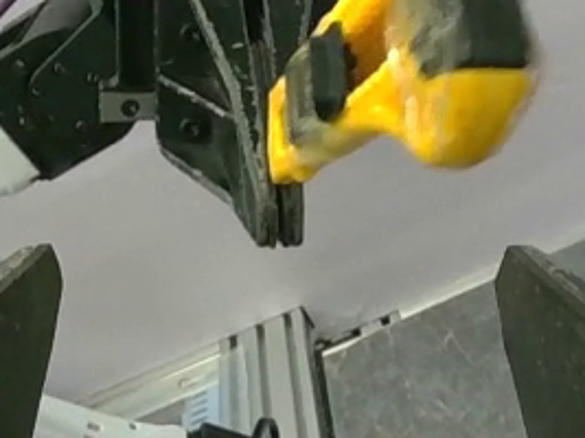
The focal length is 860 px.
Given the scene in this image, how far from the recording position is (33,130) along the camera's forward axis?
35.7 cm

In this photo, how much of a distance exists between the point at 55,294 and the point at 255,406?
646 mm

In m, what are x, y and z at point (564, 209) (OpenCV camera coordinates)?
(0.262, -0.010, 0.827)

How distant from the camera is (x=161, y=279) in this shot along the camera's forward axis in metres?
0.835

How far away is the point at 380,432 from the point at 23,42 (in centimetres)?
46.9

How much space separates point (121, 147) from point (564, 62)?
39.8 centimetres

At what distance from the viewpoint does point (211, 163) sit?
249 millimetres

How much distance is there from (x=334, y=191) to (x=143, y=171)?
17.6 cm

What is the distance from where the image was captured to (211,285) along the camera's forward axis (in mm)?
843

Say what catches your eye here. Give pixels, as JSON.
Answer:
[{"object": "knife", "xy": [404, 58]}]

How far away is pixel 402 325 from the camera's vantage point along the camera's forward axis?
2.563ft

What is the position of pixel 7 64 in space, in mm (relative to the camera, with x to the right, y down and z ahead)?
(-114, -62, 339)

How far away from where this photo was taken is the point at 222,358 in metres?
0.855

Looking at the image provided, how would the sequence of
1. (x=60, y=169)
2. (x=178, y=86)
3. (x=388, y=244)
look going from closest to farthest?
1. (x=178, y=86)
2. (x=60, y=169)
3. (x=388, y=244)

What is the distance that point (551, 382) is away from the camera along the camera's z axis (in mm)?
123

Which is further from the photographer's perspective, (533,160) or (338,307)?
(338,307)

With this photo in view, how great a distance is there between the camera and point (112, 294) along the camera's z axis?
84.0cm
